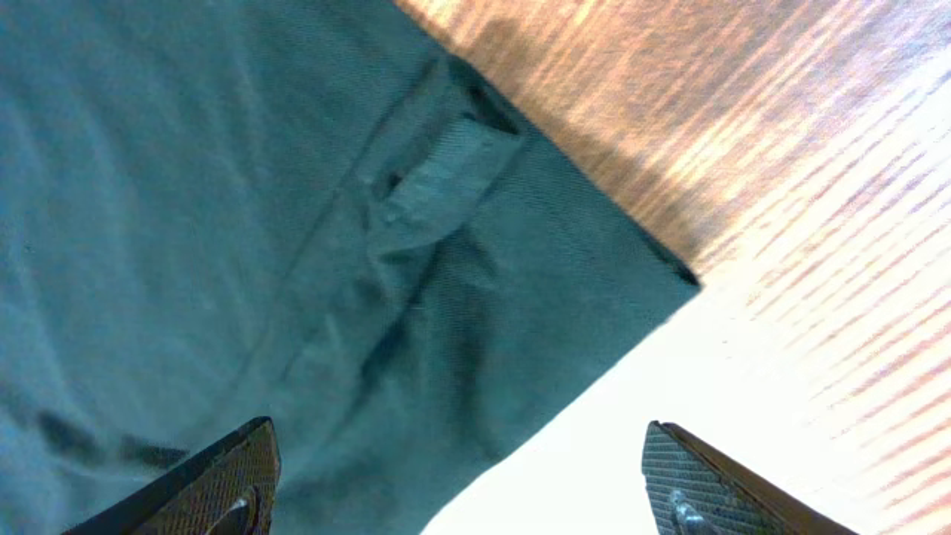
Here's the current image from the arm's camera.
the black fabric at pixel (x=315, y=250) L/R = Left.
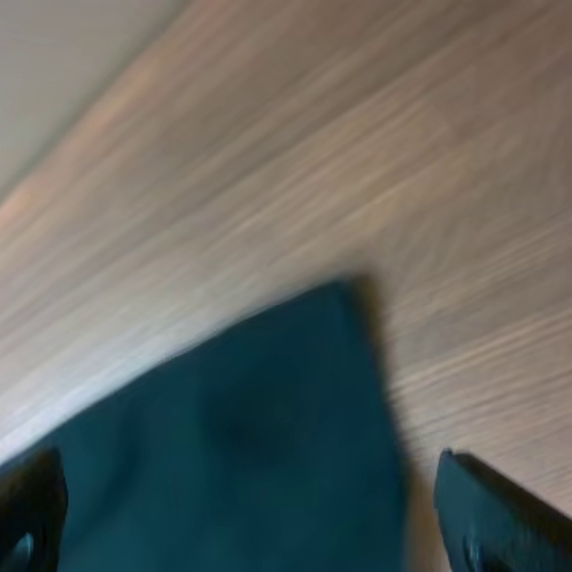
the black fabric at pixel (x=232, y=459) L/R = Left.
